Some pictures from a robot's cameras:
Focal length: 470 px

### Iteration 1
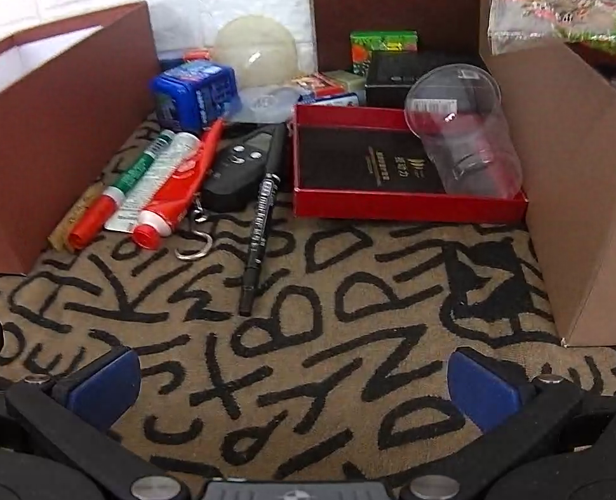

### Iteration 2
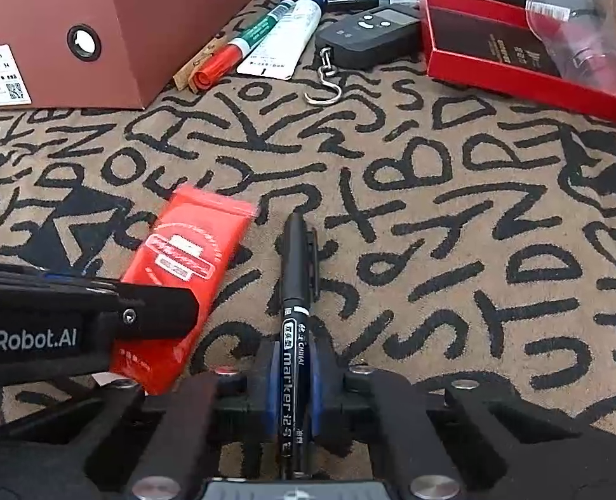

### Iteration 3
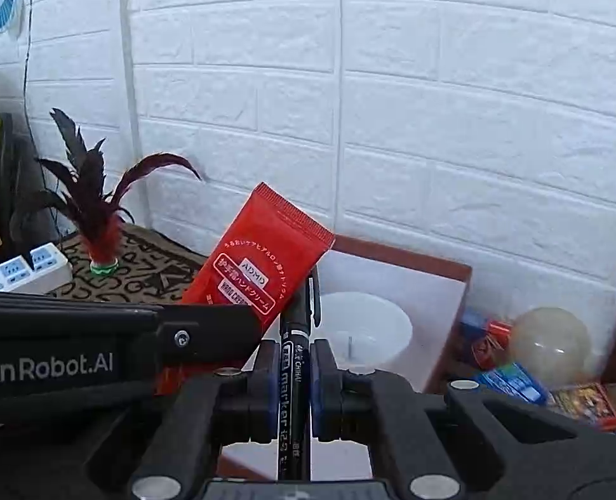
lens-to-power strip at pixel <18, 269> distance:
55.4 centimetres.
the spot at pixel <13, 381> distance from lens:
6.5 centimetres.
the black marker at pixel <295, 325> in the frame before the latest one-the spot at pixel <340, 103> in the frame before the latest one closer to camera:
The black marker at pixel <295, 325> in the frame before the latest one.
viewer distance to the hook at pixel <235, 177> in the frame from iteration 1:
29.2 centimetres.
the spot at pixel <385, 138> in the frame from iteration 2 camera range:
24.5 centimetres.
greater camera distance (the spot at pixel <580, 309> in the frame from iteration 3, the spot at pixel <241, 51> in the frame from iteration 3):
The spot at pixel <241, 51> in the frame from iteration 3.
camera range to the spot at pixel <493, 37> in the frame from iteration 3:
35.7 centimetres.
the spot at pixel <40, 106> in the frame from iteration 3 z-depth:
77.0 centimetres.
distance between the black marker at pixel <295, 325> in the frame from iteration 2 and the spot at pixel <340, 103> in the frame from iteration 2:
17.2 centimetres.
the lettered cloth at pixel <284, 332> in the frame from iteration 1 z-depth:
22.4 centimetres.
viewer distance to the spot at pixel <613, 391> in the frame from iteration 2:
14.3 centimetres.
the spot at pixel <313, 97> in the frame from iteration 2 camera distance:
27.6 centimetres.
